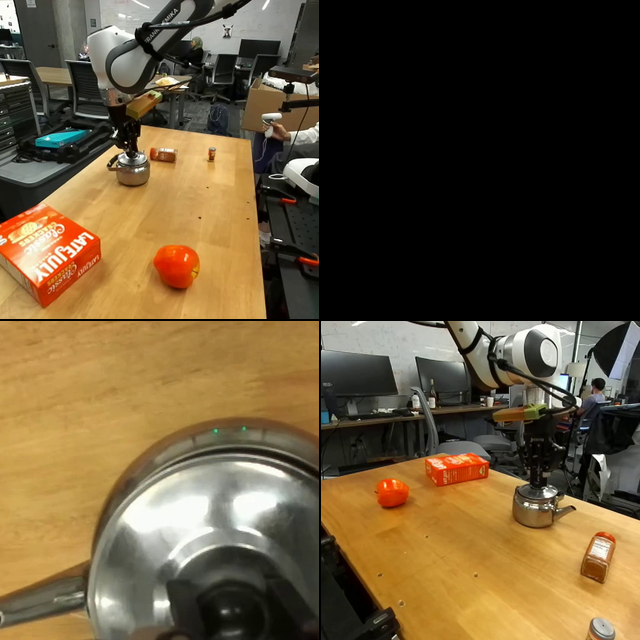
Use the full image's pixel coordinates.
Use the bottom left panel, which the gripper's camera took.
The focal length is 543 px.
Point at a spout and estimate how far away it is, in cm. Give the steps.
Pixel: (34, 598)
Edges: (30, 584), (43, 618)
Size in the image = sqrt((43 - 30)^2 + (618 - 584)^2) = 36 px
Real size: about 1.5 cm
Distance from the camera = focal length * real size / size in the image = 543 * 1.5 / 36 = 22.6 cm
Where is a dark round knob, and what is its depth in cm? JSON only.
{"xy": [233, 615], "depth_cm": 16.4}
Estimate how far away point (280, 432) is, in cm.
18.0
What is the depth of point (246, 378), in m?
0.241
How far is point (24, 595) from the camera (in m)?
0.218
